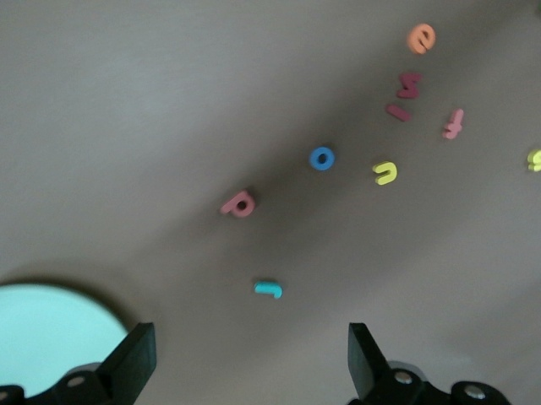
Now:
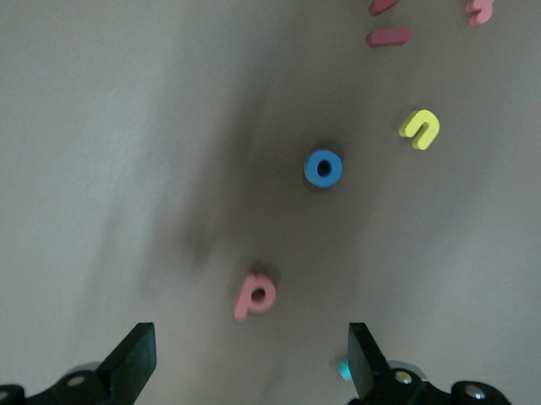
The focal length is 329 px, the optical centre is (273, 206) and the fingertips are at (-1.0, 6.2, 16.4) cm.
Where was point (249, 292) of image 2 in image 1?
[238, 200]
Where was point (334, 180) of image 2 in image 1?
[325, 167]
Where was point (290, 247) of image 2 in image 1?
[276, 191]
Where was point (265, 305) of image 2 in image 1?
[242, 213]
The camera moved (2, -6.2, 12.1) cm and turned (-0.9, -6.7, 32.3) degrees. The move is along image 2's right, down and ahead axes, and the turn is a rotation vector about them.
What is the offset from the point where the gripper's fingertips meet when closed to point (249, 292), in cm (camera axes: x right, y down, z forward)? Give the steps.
Match in image 1: (238, 200)
Lens distortion: small
With the camera's turn undone = (238, 200) rotated by (0.9, 6.7, -32.3) degrees = (275, 204)
Disparity in y = 204 − 292 = -88 px
Pixels from centre = 204 − 206 = -2 px
Depth = (focal length × move down − pixels from centre × move ahead) / disparity = (329 × (-6.2) − (-2) × 12.1) / (-88) = (-2039.8 − (-24.2)) / (-88) = -2015.6 / (-88) = 22.9 cm
Right of the camera = (x − centre x) × depth / focal length = (249 − 273) × 22.9 / 329 = -1.7 cm
Down from the camera = (y − centre y) × depth / focal length = (292 − 206) × 22.9 / 329 = 6.0 cm
Offset = (right, down, depth) − fingertips = (-1.7, 6.0, 22.9) − (-1.0, 6.2, 16.4) = (-0.7, -0.2, 6.5) cm
If I closed now, would that point be between the fingertips? no
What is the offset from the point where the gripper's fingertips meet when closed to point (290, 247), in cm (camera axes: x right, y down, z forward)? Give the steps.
Match in image 1: (276, 191)
Lens distortion: small
With the camera's turn undone = (276, 191) rotated by (0.9, 6.7, -32.3) degrees = (303, 176)
Disparity in y = 176 − 247 = -71 px
Pixels from centre = 176 − 206 = -30 px
Depth = (focal length × move down − pixels from centre × move ahead) / disparity = (329 × (-6.2) − (-30) × 12.1) / (-71) = (-2039.8 − (-363)) / (-71) = -1676.8 / (-71) = 23.6 cm
Right of the camera = (x − centre x) × depth / focal length = (290 − 273) × 23.6 / 329 = 1.2 cm
Down from the camera = (y − centre y) × depth / focal length = (247 − 206) × 23.6 / 329 = 2.9 cm
Offset = (right, down, depth) − fingertips = (1.2, 2.9, 23.6) − (-1.0, 6.2, 16.4) = (2.2, -3.3, 7.2) cm
If I closed now, would that point be between the fingertips? no
